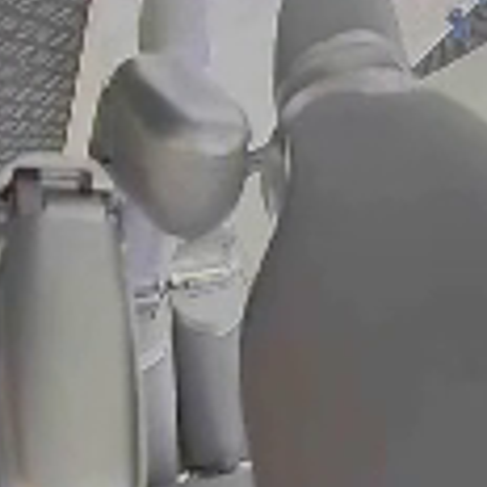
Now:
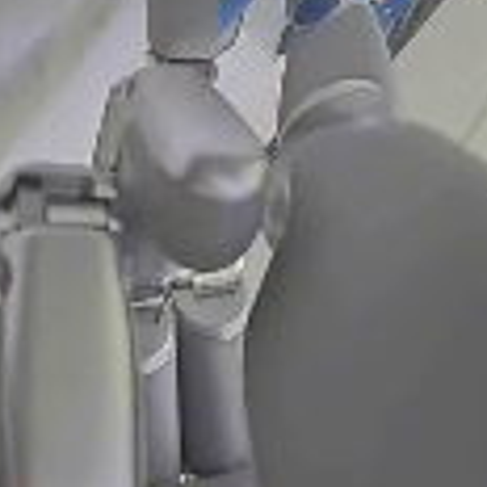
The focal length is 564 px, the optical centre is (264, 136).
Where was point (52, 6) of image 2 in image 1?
out of view
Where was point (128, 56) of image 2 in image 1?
out of view
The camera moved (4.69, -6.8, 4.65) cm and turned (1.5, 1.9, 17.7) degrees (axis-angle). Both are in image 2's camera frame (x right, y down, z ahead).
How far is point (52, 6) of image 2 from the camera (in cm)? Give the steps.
Same point in image 1: out of view, so can't triangulate
Estimated depth: about 10.9 cm
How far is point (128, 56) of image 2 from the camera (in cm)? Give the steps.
Same point in image 1: out of view, so can't triangulate
Estimated depth: about 14.5 cm
